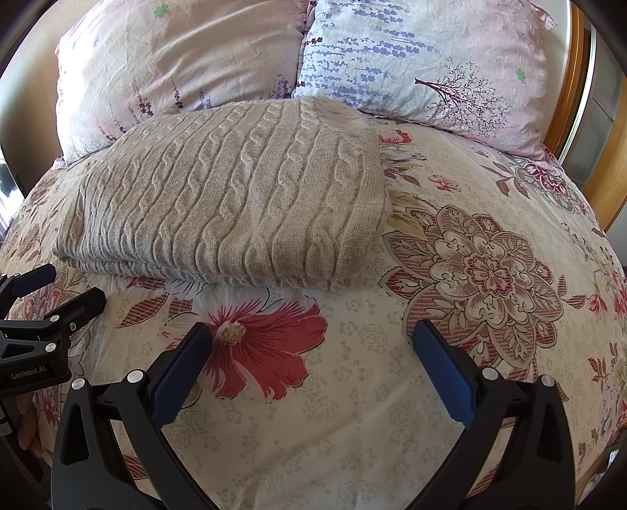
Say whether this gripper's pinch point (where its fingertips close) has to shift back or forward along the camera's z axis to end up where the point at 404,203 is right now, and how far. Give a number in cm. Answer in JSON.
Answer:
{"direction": "forward", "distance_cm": 3.7}

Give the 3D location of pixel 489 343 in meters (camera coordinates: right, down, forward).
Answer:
(0.096, 0.048, 0.099)

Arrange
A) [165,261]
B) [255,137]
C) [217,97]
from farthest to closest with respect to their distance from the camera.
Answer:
[217,97], [255,137], [165,261]

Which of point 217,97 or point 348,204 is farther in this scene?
point 217,97

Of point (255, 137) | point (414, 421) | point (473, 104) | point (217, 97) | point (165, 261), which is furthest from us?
point (217, 97)

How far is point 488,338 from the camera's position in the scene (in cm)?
10.1

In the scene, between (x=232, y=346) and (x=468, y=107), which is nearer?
(x=232, y=346)

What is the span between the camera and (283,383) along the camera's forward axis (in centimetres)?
9.4

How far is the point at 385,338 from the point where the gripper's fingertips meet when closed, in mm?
41

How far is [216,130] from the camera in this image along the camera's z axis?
0.139 meters

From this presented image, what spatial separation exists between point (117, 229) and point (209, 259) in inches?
2.53

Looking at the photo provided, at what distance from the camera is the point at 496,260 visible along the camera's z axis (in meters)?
0.133

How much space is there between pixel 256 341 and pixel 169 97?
340 millimetres

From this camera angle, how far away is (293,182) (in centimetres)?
11.3

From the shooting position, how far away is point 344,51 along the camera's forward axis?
0.695 ft

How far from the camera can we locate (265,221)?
0.105 m

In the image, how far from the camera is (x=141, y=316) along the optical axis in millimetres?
111

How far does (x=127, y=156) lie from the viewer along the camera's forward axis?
0.420 ft

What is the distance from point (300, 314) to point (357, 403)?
51 millimetres

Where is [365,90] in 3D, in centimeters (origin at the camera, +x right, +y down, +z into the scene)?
(6.2, -19.5, 23.5)

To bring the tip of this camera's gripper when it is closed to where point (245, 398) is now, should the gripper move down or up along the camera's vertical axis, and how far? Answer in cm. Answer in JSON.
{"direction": "down", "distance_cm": 2.5}

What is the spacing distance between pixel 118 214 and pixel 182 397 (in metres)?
0.107

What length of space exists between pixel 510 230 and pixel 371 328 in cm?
15.4

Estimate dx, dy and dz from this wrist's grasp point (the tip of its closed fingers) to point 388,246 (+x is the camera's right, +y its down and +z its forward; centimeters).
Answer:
(4.4, -4.2, 1.2)

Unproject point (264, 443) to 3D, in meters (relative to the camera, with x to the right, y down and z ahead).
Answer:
(-0.020, 0.077, 0.076)

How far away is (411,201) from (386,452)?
0.526 ft

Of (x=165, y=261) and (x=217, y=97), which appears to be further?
(x=217, y=97)
